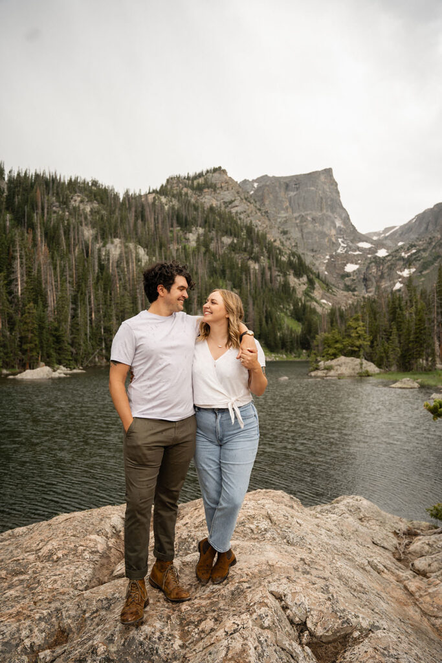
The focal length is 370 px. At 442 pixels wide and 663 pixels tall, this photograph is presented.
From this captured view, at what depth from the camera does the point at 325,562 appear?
179 inches

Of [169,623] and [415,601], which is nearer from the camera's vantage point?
[169,623]

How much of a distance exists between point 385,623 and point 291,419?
1047 inches

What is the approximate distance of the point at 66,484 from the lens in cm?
1563

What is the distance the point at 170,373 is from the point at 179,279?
0.95 m

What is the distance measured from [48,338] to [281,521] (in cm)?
6334

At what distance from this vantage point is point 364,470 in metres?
18.2

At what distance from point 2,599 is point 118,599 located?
4.44 ft

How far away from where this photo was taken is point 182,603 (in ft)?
10.9

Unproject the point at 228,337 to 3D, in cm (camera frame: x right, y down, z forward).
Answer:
(7, 6, 386)

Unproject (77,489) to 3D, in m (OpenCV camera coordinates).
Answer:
(-5.89, 6.48, 15.18)

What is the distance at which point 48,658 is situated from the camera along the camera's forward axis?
2871 mm

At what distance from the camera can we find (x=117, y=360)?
3.37 meters

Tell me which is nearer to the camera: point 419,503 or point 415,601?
point 415,601

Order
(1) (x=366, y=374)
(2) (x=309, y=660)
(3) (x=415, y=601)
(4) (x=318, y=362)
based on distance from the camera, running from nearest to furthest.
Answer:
1. (2) (x=309, y=660)
2. (3) (x=415, y=601)
3. (1) (x=366, y=374)
4. (4) (x=318, y=362)

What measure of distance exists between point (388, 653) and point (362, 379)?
6130cm

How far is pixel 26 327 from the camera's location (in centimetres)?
5847

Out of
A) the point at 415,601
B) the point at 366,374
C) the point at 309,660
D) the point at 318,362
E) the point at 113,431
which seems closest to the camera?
the point at 309,660

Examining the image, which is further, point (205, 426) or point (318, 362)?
point (318, 362)

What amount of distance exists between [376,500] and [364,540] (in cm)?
866

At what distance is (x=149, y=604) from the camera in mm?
3287

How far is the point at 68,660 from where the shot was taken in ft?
8.77

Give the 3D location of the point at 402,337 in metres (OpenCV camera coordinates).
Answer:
(35.83, 1.09, 72.94)
